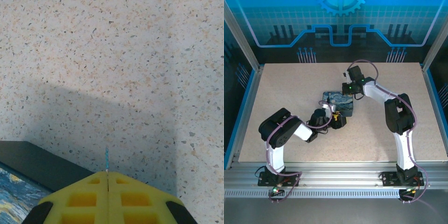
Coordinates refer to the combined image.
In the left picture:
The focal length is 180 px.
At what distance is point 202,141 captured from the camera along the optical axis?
14.8 cm

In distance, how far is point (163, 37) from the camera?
0.560ft

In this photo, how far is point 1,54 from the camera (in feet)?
0.720

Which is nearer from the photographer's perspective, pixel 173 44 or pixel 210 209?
pixel 210 209

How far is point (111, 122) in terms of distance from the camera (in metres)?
0.170

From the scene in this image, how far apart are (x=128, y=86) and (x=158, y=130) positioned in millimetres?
48

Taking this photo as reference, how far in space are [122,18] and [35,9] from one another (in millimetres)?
112

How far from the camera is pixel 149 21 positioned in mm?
177

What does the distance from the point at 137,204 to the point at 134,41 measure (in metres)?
0.149

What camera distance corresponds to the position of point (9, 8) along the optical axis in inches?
9.00

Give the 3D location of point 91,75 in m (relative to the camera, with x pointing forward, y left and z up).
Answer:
(0.183, 0.020, 0.037)

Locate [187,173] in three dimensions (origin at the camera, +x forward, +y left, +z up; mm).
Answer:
(147, -61, -49)

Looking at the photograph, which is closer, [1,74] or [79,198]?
[79,198]

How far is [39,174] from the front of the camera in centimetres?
11.2

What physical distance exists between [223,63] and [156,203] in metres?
0.140

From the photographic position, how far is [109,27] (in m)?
0.187

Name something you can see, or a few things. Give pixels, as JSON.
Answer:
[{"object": "key", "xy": [107, 160]}]

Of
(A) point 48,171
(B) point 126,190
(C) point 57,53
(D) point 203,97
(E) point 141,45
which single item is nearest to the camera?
(B) point 126,190
